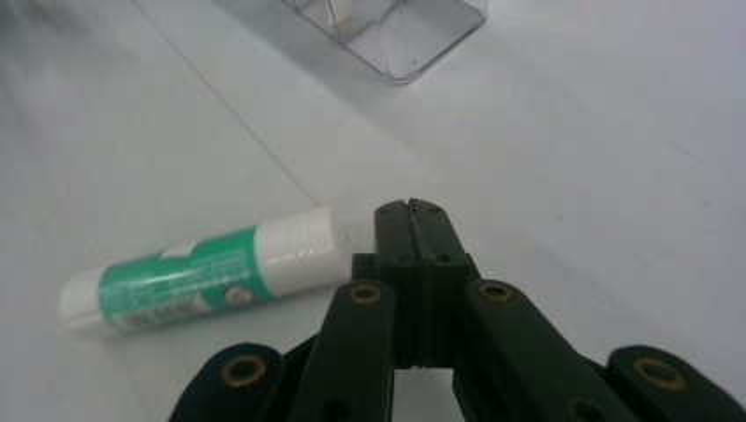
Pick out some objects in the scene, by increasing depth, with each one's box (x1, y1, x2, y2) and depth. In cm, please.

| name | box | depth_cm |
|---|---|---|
| green white glue stick | [60, 207, 352, 338] | 12.2 |
| clear plastic container | [282, 0, 489, 83] | 18.3 |

